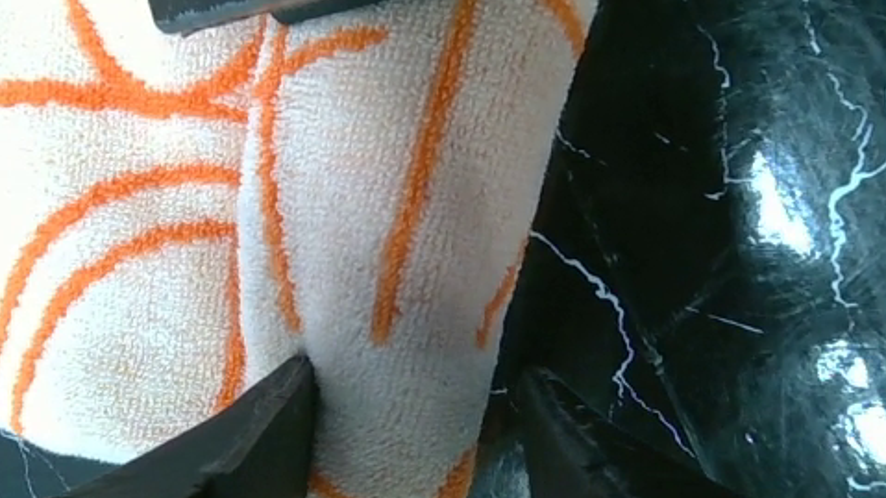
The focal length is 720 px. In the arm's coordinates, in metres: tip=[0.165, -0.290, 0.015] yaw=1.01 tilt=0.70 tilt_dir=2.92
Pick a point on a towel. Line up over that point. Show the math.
Towel: at (102, 215)
Going straight down, the gripper lands at: (419, 389)
Offset right in the picture ≈ -0.065 m
Offset up in the picture ≈ 0.035 m
Picture right, in the arm's axes = (cos(yaw), sin(yaw)) = (cos(1.01), sin(1.01)) = (0.532, 0.847)
Picture up, in the arm's axes = (-sin(yaw), cos(yaw)) = (-0.847, 0.532)
Move = offset right · picture right + offset up · picture up = -0.065 · (0.532, 0.847) + 0.035 · (-0.847, 0.532) = (-0.064, -0.036) m
Target = tip + move = (0.165, -0.290) + (-0.064, -0.036) = (0.101, -0.326) m
Distance to move = √((-0.064)² + (-0.036)²) = 0.073 m
Already lined up (within 0.02 m)? 0.073 ≥ 0.02, so no
